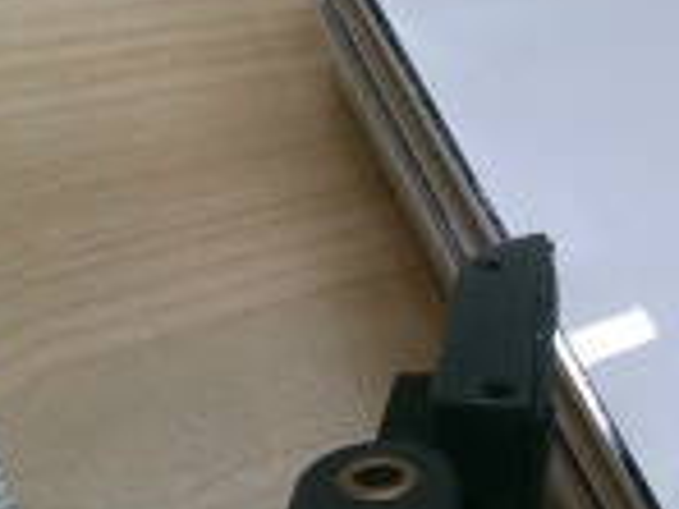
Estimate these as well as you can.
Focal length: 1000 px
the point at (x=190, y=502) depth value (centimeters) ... 13.1
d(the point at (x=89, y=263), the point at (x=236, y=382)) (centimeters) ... 2.6
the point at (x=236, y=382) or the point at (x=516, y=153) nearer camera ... point at (x=236, y=382)
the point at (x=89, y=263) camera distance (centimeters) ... 14.7
